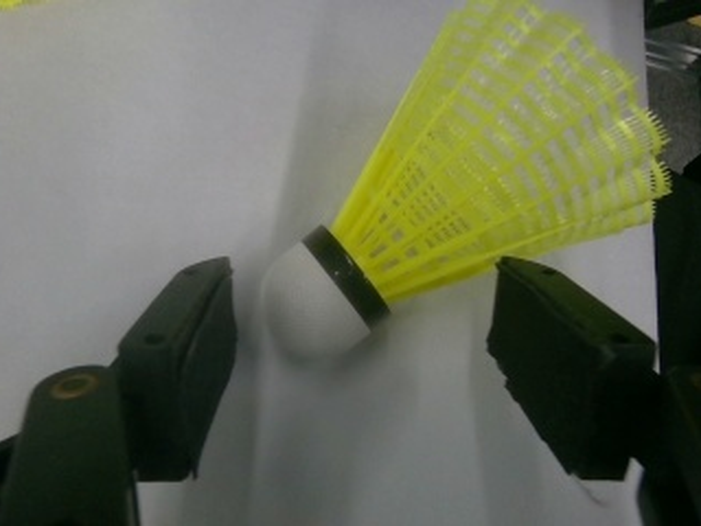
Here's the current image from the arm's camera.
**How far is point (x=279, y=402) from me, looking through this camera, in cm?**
11.5 cm

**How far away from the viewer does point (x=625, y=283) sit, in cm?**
14.8 cm

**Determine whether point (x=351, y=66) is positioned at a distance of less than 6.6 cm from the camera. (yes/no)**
no

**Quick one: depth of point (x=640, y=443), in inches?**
2.8 in

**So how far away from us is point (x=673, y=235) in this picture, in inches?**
11.3 in

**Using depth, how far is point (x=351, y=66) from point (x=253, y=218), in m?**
0.061 m

